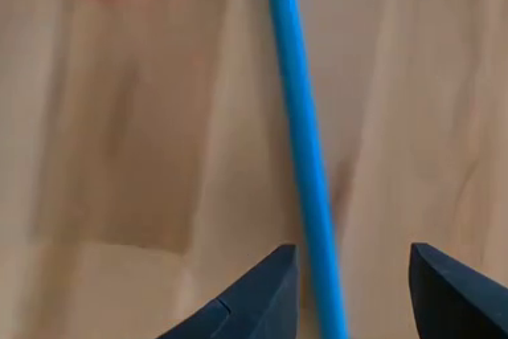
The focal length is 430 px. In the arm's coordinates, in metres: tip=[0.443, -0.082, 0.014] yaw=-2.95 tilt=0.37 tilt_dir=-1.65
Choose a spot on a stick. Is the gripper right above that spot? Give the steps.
Stick: pixel (310, 200)
Going straight down, the gripper lands at: (349, 251)
Offset right in the image: about -0.012 m
Offset up in the image: about 0.015 m
Image right, in the arm's axes = (cos(yaw), sin(yaw)) = (cos(-2.95), sin(-2.95)) = (-0.982, -0.190)
Image up, in the arm's axes = (-sin(yaw), cos(yaw)) = (0.190, -0.982)
Move = offset right * image right + offset up * image up = -0.012 * (-0.982, -0.190) + 0.015 * (0.190, -0.982) = (0.015, -0.012) m
Target = tip + move = (0.443, -0.082) + (0.015, -0.012) = (0.458, -0.094) m
Length of the move = sqrt(0.015^2 + (-0.012)^2) = 0.019 m
Lined up (within 0.02 m)? 0.019 < 0.02, so yes
